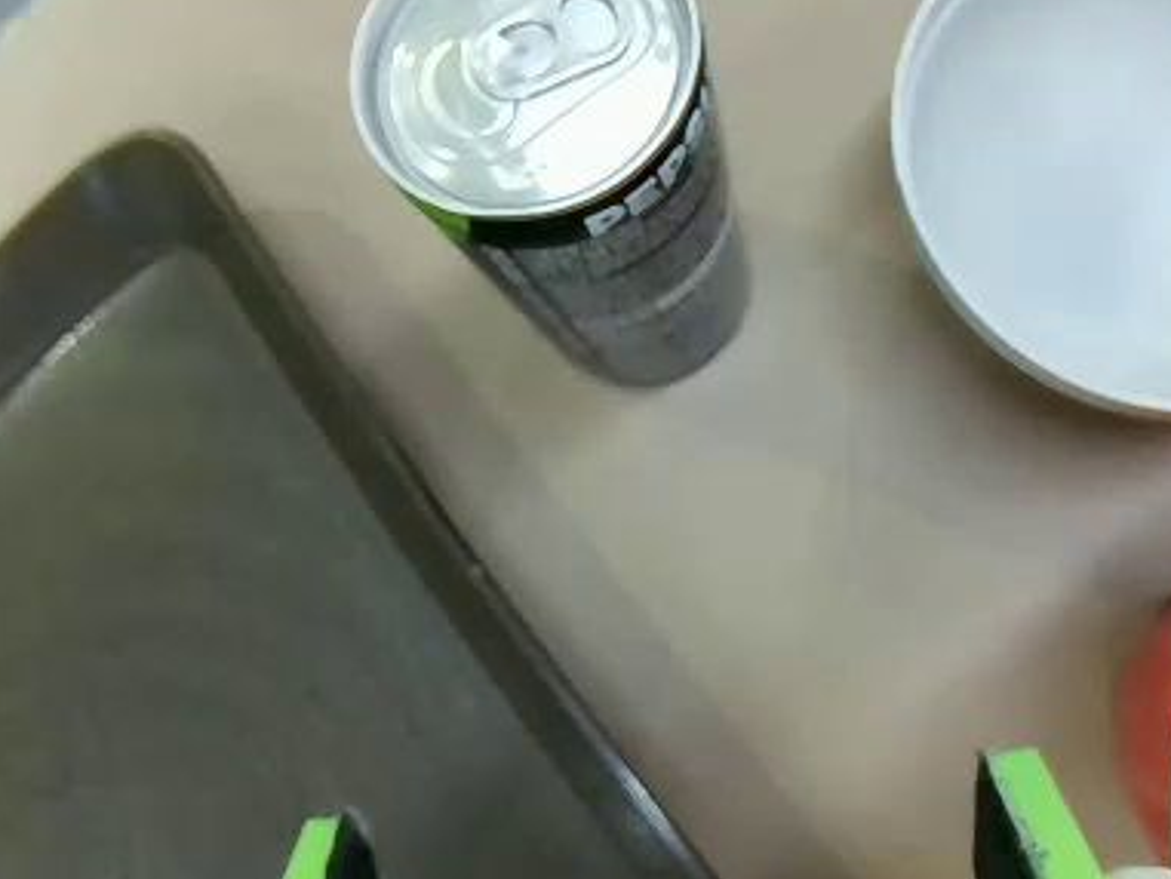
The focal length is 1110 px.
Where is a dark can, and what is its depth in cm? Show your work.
Position in the image: (530, 84)
Endpoints: (467, 250), (699, 18)
Span in pixels = sqrt((699 - 467)**2 + (250 - 18)**2) = 328 px
Real span ~ 4.5 cm
Depth = focal length * real span / span in pixels = 1110 * 4.5 / 328 = 15.2 cm
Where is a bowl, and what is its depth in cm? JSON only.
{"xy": [1157, 170], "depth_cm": 22.6}
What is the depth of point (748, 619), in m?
0.236
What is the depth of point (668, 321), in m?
0.202
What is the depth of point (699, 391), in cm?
24.8
